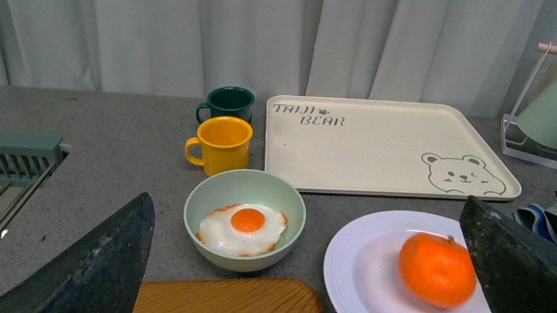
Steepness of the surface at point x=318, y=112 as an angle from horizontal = 2 degrees
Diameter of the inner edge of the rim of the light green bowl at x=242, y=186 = 13.0 centimetres
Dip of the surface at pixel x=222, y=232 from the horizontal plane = 7 degrees
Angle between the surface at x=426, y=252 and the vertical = 67 degrees
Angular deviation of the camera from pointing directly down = 54 degrees
